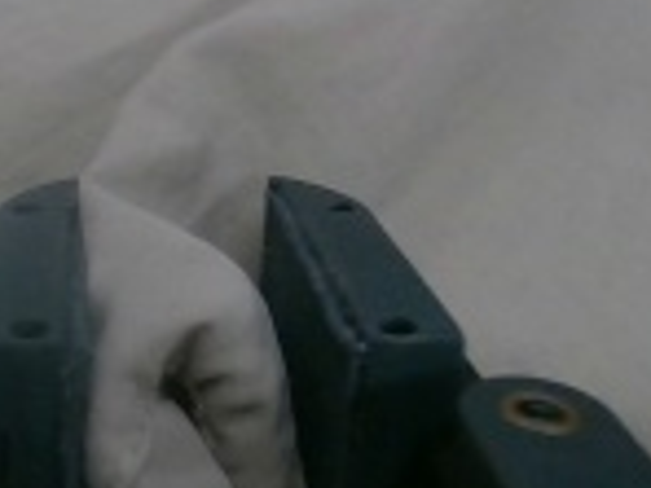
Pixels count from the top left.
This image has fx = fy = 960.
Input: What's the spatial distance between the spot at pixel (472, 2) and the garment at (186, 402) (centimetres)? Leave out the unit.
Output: 9.6
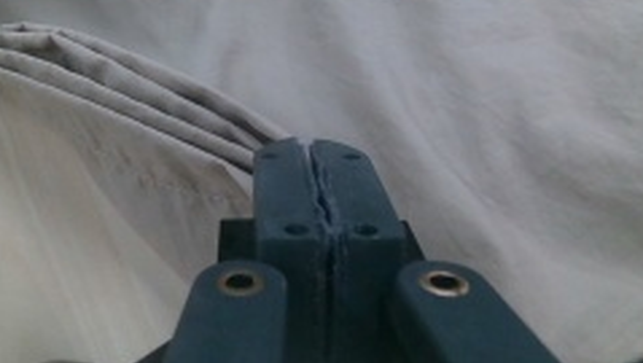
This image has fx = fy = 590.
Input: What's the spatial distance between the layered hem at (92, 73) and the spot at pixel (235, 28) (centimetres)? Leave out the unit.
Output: 6.6
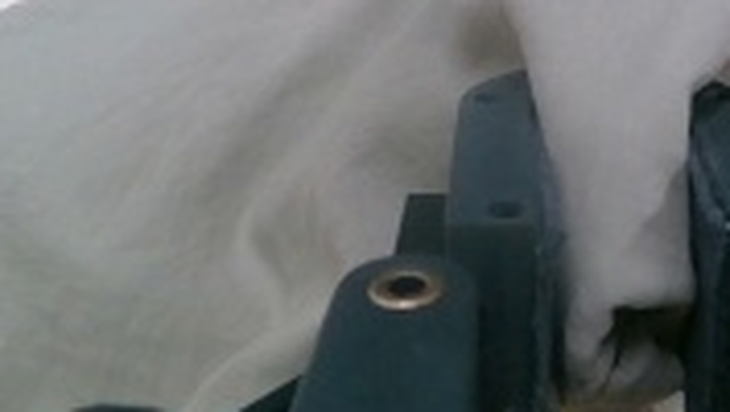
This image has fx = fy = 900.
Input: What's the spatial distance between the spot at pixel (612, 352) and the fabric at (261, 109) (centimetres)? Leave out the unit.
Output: 15.9
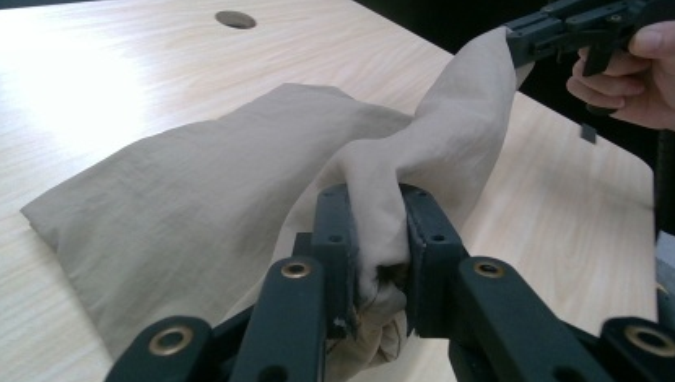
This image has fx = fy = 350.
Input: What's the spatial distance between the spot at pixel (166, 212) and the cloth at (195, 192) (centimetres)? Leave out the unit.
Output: 2.1
